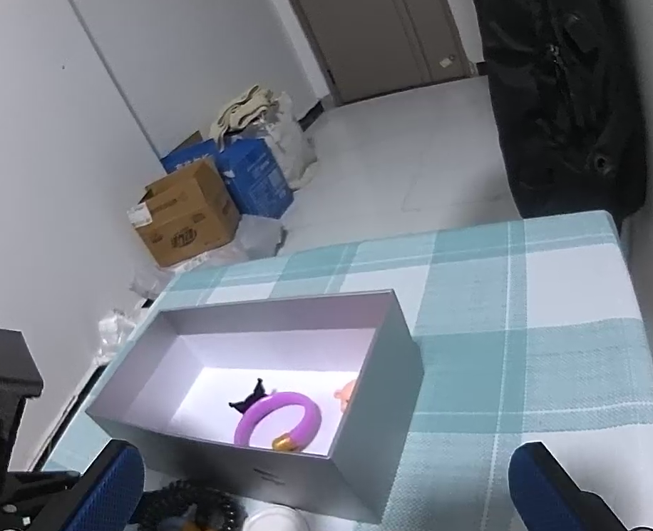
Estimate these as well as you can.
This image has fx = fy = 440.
> How much deeper does the surface at (125, 70) sit in the image than the surface at (72, 55)? Roughly is fine. Tell me briefly.
Close to 20cm.
> Which one is deeper in the image, the surface at (510, 350) or the surface at (367, 173)? Answer in a sentence.
The surface at (367, 173) is the more distant one.
> I'd like to know how much farther the surface at (44, 13) is than the surface at (2, 490) from where the camera is. Roughly is fine. Tell me briefly.
Looks like 89cm.
> The surface at (16, 267) is less than 200cm from camera, true?
Yep
